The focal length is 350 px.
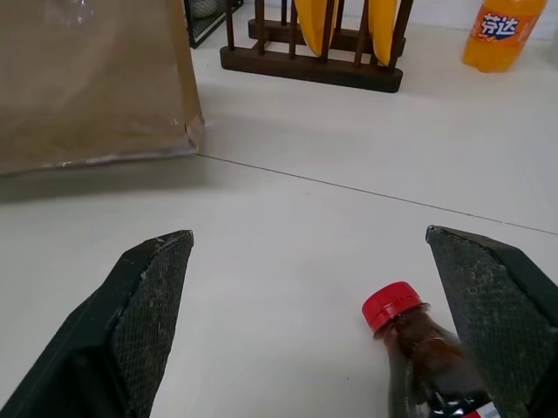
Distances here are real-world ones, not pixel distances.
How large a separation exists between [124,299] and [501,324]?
76 millimetres

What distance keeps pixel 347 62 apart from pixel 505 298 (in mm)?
367

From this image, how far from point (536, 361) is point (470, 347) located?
2.0 centimetres

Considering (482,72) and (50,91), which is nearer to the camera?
(50,91)

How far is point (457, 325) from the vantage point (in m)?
0.087

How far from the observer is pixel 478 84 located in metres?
0.400

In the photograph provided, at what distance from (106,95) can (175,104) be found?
0.044 metres

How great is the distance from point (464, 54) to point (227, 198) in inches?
14.82

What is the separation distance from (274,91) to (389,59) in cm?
13.0

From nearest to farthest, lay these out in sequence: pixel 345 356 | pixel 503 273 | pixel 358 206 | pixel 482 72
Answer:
1. pixel 503 273
2. pixel 345 356
3. pixel 358 206
4. pixel 482 72

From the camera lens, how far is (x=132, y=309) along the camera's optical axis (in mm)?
65

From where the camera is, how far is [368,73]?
0.373 metres

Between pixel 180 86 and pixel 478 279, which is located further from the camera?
pixel 180 86

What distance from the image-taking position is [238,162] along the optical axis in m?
0.290

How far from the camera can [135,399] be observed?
66mm

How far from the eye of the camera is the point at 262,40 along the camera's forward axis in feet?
1.287

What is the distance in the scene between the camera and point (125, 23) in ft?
0.668

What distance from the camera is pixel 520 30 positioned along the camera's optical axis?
0.380 metres

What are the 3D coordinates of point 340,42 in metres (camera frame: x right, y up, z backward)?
(0.082, 0.208, -0.426)

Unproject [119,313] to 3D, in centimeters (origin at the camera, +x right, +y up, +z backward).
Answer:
(-2.8, -1.9, -6.2)

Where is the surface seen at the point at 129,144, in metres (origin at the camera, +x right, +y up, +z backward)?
(-0.104, 0.046, -0.245)

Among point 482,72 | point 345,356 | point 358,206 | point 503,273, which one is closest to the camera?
point 503,273

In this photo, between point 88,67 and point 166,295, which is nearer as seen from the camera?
point 166,295
